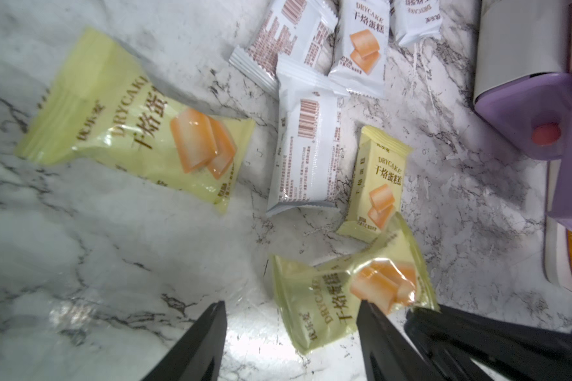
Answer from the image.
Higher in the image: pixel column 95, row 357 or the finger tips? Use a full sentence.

In the image, the finger tips appear higher than pixel column 95, row 357.

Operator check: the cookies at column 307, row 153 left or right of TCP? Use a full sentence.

In this image, the cookies at column 307, row 153 sits on the gripper's right.

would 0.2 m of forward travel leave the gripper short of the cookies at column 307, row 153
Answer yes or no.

No.

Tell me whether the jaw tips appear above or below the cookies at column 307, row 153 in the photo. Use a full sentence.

In the photo, the jaw tips are below the cookies at column 307, row 153.

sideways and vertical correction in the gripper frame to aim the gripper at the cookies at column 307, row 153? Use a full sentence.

It's 0.011 m to the right and 0.047 m up in the gripper's frame.

